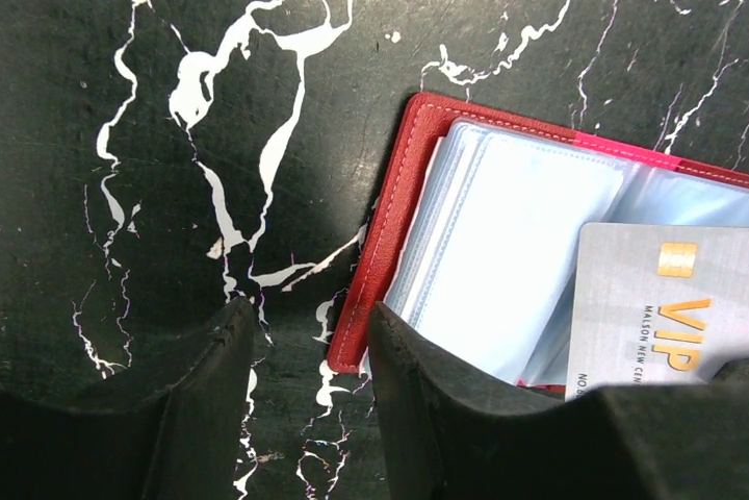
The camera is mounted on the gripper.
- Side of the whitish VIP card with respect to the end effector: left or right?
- right
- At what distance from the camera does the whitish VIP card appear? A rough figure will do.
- 14 cm
